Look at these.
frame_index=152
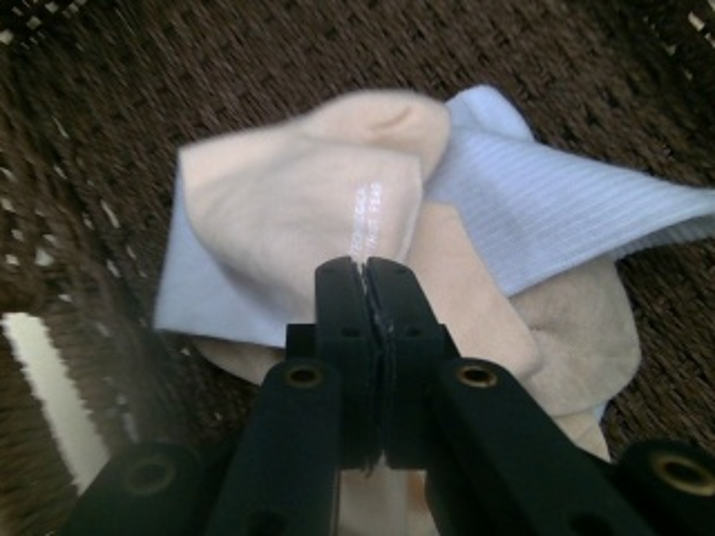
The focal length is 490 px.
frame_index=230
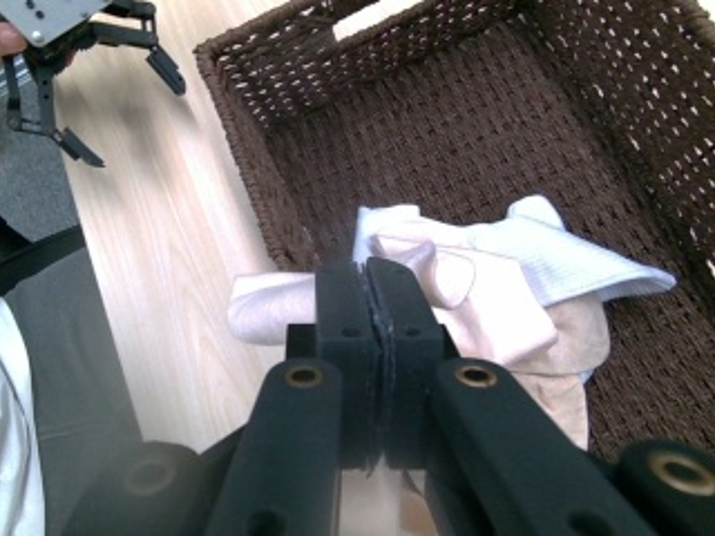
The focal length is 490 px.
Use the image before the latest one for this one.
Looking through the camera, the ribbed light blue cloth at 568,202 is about 164 millimeters away.
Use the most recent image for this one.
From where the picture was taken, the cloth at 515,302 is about 298 millimeters away.
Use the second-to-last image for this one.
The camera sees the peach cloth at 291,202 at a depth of 157 millimeters.
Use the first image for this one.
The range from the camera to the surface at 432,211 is 160 millimeters.
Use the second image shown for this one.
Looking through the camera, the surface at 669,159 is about 340 millimeters away.
